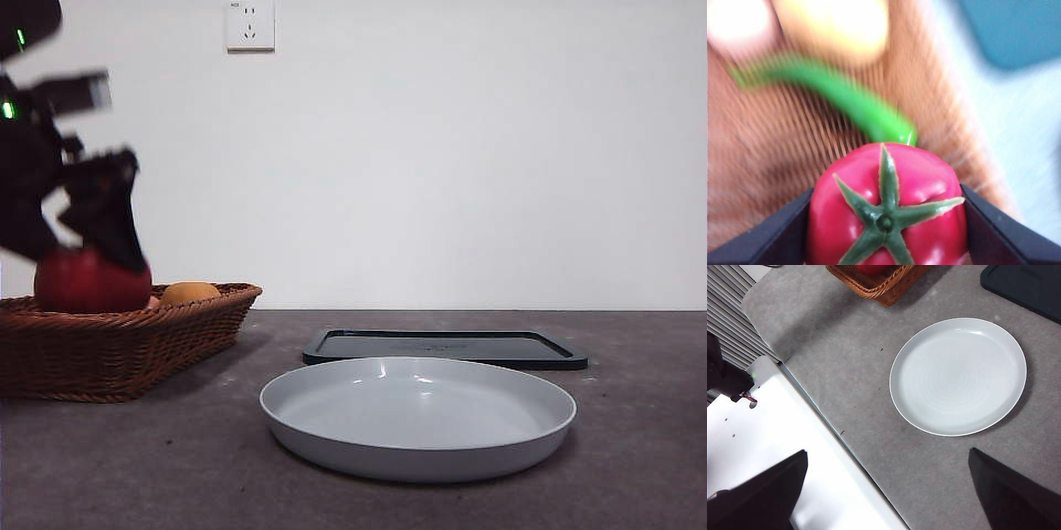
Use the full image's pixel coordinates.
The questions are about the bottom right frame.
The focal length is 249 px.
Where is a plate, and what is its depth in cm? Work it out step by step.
Location: (959, 375)
Opposite edges: (889, 376), (1026, 376)
Size in the image = 1026 - 889 = 137 px
Physical size ~ 18.5 cm
Distance from the camera = focal length * physical size / size in the image = 249 * 18.5 / 137 = 33.6 cm
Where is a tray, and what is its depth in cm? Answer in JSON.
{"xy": [1030, 287], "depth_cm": 37.1}
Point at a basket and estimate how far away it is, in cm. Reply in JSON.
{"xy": [883, 283], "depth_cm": 40.7}
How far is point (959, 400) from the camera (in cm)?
34.7
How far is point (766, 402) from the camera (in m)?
0.490
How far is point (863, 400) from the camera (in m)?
0.411
